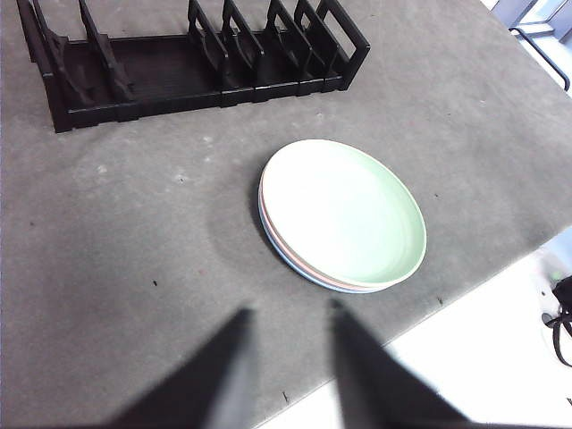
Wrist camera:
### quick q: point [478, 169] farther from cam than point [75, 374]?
Yes

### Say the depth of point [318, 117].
Approx. 57.4 cm

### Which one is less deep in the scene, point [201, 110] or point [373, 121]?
Point [201, 110]

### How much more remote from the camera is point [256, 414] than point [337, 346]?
Approx. 25.3 cm

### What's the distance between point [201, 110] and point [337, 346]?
Approx. 45.8 cm

